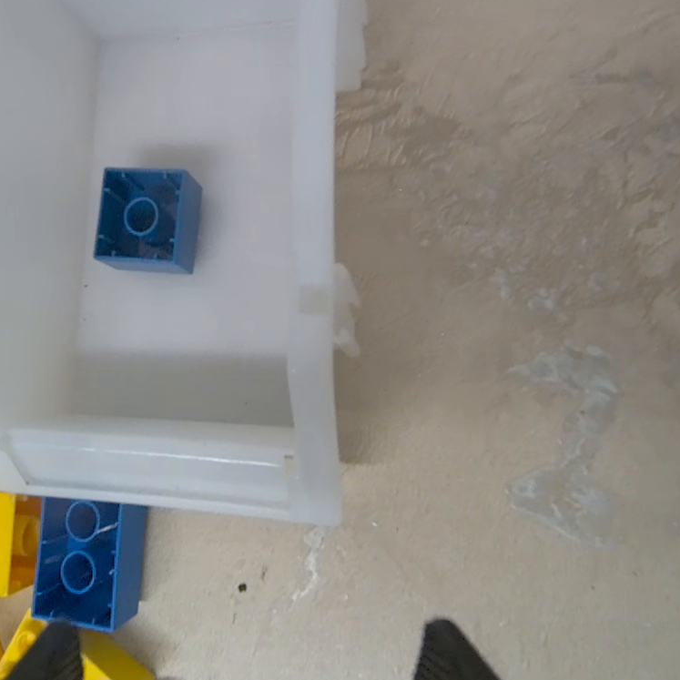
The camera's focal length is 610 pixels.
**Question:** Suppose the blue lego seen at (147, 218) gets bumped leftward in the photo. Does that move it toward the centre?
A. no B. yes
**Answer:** A.

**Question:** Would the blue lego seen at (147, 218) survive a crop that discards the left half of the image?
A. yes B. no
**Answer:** B.

